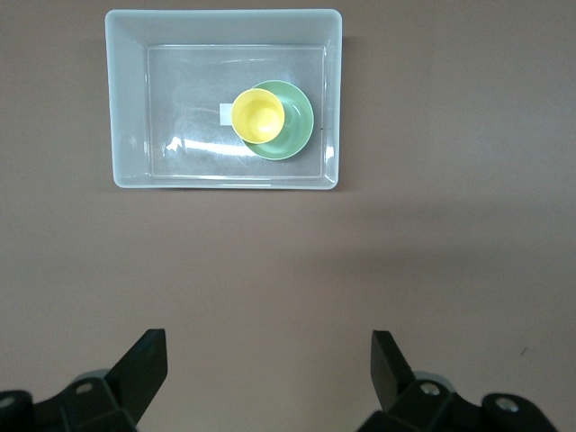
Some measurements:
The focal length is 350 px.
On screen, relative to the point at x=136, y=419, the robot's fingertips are higher.
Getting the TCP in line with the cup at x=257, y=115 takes 4.0 cm left and 18.6 cm up.
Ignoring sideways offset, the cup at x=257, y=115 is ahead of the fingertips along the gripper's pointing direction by 37.6 cm.
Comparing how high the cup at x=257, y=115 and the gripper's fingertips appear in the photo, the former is higher.
